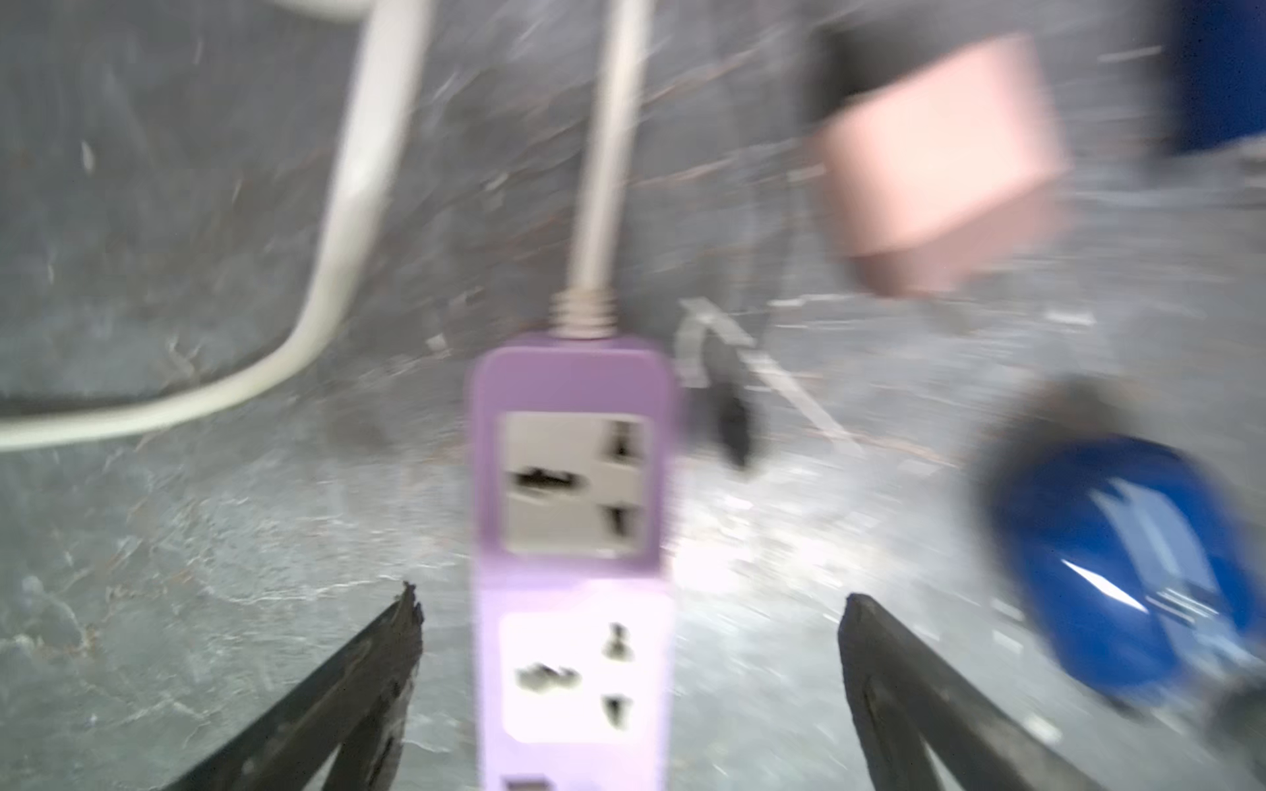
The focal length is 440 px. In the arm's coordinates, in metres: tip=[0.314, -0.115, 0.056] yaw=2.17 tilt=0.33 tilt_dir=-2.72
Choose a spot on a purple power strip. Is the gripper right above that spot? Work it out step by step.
Purple power strip: pixel (570, 479)
Spot straight below the gripper: (626, 573)
Gap right in the image ~ -0.014 m
Gap up in the image ~ 0.024 m
Image right, in the arm's axes = (cos(yaw), sin(yaw)) = (cos(2.17), sin(2.17)) = (-0.564, 0.826)
Image up, in the arm's axes = (-sin(yaw), cos(yaw)) = (-0.826, -0.564)
Move = gap right * image right + gap up * image up = -0.014 * (-0.564, 0.826) + 0.024 * (-0.826, -0.564) = (-0.012, -0.025) m
Target = tip + move = (0.314, -0.115) + (-0.012, -0.025) = (0.302, -0.140) m
Length of the move = sqrt((-0.012)**2 + (-0.025)**2) = 0.028 m
Lined up (within 0.02 m)? 0.028 >= 0.02, so no
